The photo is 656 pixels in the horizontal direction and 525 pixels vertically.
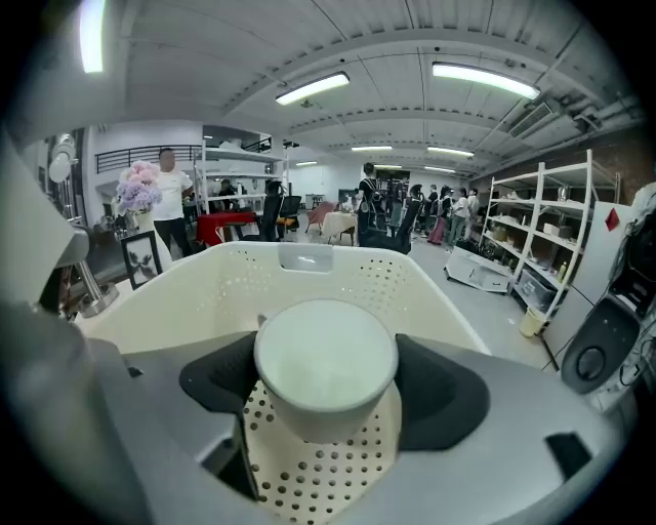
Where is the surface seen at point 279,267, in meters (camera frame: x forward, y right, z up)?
(0.204, -0.067, -0.009)

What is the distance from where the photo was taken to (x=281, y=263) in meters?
0.20

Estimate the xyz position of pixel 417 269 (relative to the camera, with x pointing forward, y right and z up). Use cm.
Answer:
(14.4, 9.1, -0.9)

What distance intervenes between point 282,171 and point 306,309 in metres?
4.32

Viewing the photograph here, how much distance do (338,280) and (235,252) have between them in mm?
149

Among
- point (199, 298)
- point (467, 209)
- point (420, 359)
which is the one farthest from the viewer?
point (467, 209)

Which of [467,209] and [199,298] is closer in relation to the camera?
[199,298]

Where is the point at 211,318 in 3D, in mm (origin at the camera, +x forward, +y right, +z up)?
(170, -155, -77)

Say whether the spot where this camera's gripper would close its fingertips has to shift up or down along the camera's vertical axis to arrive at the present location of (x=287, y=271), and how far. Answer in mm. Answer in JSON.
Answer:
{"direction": "up", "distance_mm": 39}

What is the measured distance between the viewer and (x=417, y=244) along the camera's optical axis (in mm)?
3483

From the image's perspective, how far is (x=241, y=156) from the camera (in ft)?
8.07

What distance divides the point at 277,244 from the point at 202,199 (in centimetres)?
298.6

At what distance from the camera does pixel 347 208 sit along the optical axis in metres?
3.01

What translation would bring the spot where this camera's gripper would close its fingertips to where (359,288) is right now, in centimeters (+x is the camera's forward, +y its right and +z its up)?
(9.3, 4.7, 1.6)

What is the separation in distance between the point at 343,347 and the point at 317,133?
16.574 feet

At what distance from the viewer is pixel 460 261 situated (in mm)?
1866

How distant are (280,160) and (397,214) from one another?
11.668 feet

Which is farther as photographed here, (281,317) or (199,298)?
(199,298)

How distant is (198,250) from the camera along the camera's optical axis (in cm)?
211.9

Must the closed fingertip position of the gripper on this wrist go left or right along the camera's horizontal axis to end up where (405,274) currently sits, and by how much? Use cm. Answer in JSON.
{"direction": "right", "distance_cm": 9.4}

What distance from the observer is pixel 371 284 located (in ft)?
0.64

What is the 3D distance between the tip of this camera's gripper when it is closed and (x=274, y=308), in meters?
0.14

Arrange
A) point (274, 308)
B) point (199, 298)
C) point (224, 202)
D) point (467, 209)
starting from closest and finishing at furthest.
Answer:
point (199, 298) → point (274, 308) → point (224, 202) → point (467, 209)

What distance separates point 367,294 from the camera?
0.657 ft

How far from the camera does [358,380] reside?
0.06m

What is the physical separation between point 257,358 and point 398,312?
158mm
